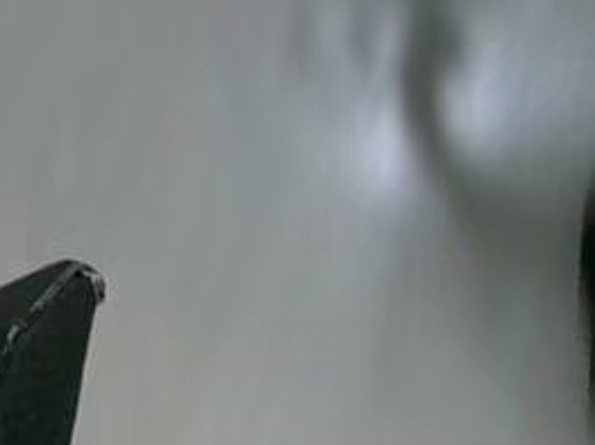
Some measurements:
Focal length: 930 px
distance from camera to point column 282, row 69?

The z-distance from the camera to point column 282, row 69 is 60cm.

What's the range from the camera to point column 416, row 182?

Point column 416, row 182 sits 60cm from the camera.

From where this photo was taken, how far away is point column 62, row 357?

In this image, the depth of point column 62, row 357 is roughly 10cm.

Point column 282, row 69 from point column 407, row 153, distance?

Measured in 3D, the distance from point column 282, row 69 to point column 407, row 153 is 10cm.

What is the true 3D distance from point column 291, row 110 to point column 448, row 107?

Point column 291, row 110 and point column 448, row 107 sit about 10cm from each other.

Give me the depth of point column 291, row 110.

Along the camera's viewing axis, point column 291, row 110 is 60cm out.

